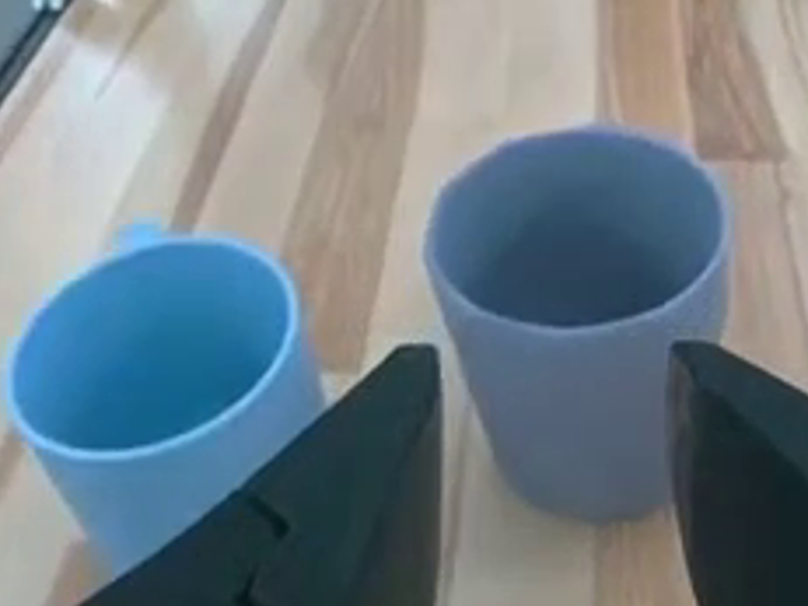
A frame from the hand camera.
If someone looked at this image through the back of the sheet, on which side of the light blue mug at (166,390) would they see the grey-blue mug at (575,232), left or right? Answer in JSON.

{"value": "left"}

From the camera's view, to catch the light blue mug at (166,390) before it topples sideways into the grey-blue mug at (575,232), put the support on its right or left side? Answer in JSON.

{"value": "right"}

